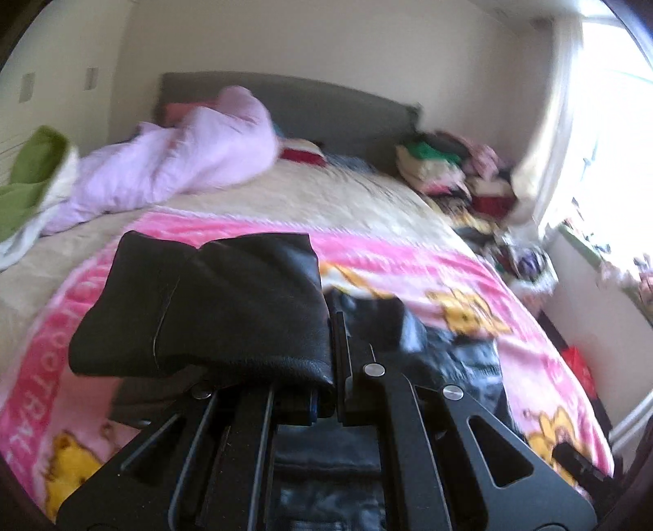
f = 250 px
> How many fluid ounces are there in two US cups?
There are 16 US fluid ounces in two US cups.
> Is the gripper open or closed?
The gripper appears to be closed, with its jaws together on dark material.
> Is the lilac duvet near column 184, row 159 more remote from the camera than point column 165, row 235? (Y/N)
Y.
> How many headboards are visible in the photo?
There is one headboard visible.
> Quick one: depth of point column 508, row 250?
127 centimeters.
> Depth estimate for the grey headboard near column 327, row 106, please.
158 centimeters.
> Tell me the distance from the viewpoint to point column 290, row 464.
16 centimeters.
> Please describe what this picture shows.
The picture shows a black gripper holding dark, leather-like material above a bed with a pink patterned blanket, with a lilac cover and piles of folded fabric farther back in a bright bedroom.
